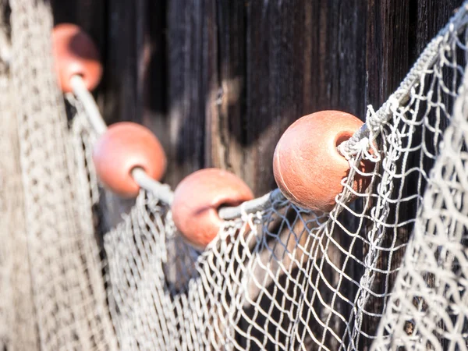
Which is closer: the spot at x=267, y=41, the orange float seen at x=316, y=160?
the orange float seen at x=316, y=160
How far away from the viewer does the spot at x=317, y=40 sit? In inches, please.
39.3 inches
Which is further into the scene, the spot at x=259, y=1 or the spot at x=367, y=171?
the spot at x=259, y=1
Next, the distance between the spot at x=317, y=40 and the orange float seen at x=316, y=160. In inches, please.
9.5 inches
